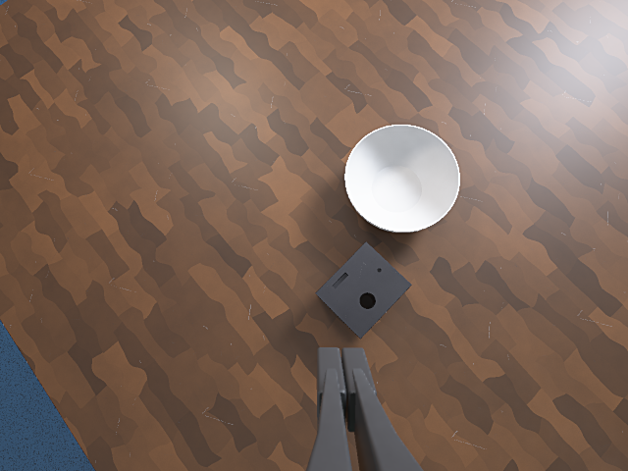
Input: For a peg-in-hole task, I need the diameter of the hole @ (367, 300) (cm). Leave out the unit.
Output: 1.7
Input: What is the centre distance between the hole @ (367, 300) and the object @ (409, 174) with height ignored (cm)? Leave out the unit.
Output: 14.1
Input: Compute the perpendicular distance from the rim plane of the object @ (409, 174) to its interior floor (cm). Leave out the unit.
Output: 4.1
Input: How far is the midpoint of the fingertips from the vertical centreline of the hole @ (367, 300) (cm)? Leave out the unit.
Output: 4.6
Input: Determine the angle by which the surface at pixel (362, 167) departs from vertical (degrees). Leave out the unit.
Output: 49
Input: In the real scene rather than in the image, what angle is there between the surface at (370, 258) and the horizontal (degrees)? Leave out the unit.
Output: 0
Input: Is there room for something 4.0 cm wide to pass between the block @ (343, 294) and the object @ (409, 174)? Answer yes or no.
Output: no
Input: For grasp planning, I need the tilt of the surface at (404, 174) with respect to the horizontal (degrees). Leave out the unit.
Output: 0
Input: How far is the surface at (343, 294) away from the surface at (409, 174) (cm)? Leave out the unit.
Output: 17.2
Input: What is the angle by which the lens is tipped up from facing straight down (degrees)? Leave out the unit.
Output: 13
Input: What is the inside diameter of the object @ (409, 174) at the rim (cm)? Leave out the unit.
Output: 12.3
